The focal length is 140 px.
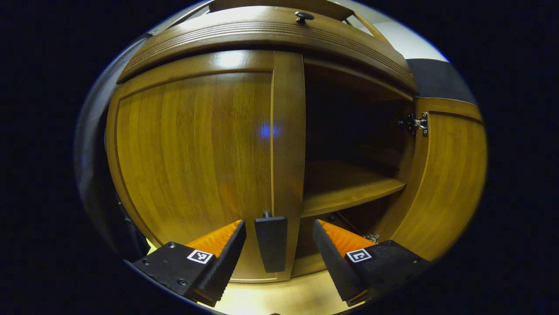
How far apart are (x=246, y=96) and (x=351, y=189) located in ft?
0.787

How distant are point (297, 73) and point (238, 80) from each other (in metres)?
0.057

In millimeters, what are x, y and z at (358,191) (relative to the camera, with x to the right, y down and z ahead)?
(146, 68, 217)

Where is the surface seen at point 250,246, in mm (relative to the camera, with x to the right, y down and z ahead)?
(-40, 139, 158)

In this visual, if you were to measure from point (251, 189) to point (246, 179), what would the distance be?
0.014 meters

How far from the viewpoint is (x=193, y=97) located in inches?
4.01

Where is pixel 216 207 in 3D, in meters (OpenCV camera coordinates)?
(-0.067, 0.060, 0.134)

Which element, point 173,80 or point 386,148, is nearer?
point 173,80

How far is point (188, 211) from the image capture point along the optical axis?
12.9 cm

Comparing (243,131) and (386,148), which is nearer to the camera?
(243,131)

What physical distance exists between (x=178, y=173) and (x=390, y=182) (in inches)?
14.52

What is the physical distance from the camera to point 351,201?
18.8cm

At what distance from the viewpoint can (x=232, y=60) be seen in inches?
3.84

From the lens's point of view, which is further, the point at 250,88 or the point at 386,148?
the point at 386,148

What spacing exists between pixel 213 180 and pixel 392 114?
373 mm

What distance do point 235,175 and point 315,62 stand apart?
163mm

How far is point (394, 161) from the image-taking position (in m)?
0.242

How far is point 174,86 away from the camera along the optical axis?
0.093 metres

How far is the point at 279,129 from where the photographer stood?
4.92 inches

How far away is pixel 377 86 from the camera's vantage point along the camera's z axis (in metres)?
0.147

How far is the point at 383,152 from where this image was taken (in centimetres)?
28.0
